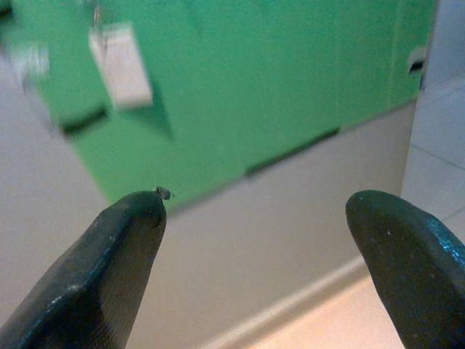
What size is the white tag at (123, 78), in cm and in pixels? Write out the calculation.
Physical size ≈ 8.6 cm
Edges: (107, 27), (133, 107)
Size in the image = √((133 - 107)² + (107 - 27)²) = 84 px
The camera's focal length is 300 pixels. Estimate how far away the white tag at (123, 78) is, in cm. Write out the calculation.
Distance from the camera = focal length · physical size / size in the image = 300 · 8.6 / 84 = 30.7 cm
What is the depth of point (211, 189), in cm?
47.0
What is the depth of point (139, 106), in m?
0.354
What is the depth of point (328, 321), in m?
0.794
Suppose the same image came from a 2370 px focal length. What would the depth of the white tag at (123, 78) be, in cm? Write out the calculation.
Distance from the camera = focal length · physical size / size in the image = 2370 · 8.6 / 84 = 242.6 cm
